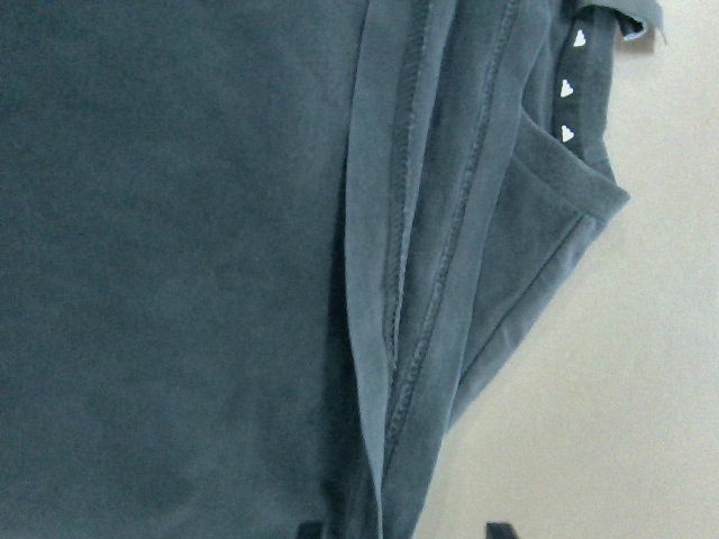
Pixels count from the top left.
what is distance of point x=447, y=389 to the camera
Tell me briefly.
Seen from the camera, point x=447, y=389 lies at a depth of 191 millimeters.

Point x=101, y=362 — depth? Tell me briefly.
The range from the camera to point x=101, y=362 is 156 millimeters.

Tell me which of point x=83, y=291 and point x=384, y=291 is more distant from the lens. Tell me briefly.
Between point x=384, y=291 and point x=83, y=291, the one that lies farther from the camera is point x=384, y=291.

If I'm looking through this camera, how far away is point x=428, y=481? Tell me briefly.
Point x=428, y=481 has a depth from the camera of 181 millimeters.

